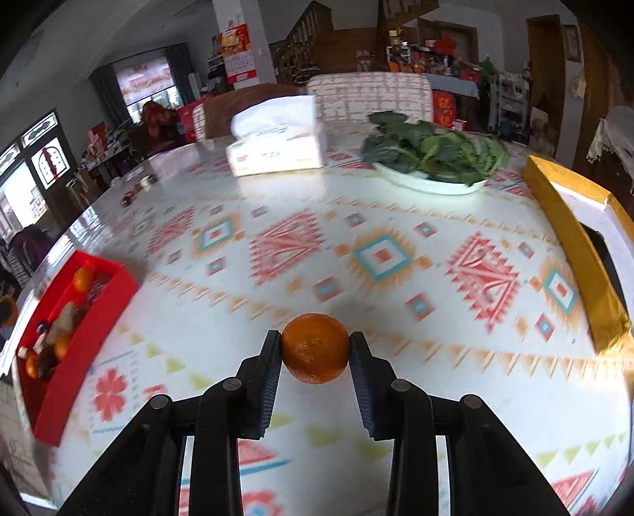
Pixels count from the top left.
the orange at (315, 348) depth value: 100 millimeters
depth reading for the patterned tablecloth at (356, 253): 206 millimeters
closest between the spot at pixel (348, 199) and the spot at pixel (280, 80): the spot at pixel (348, 199)
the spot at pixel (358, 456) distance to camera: 98 millimeters
